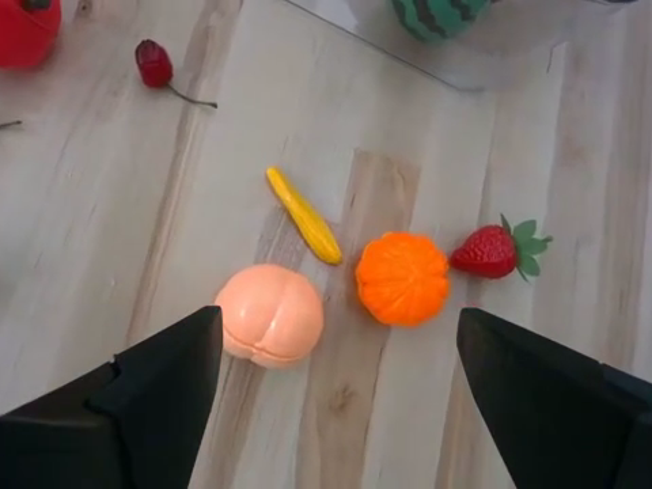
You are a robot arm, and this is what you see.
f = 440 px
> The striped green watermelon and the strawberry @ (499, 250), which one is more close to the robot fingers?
It's the strawberry that's closer.
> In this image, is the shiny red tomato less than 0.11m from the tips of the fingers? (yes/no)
No.
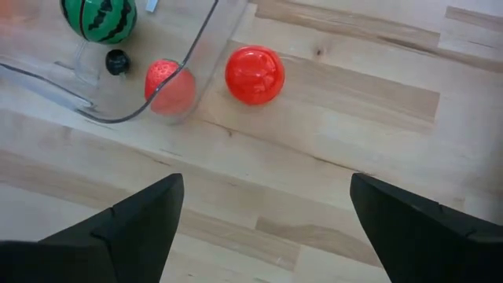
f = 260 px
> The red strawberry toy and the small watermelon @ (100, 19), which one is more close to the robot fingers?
It's the red strawberry toy that's closer.
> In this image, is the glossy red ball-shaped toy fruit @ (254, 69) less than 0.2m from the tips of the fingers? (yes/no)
Yes.
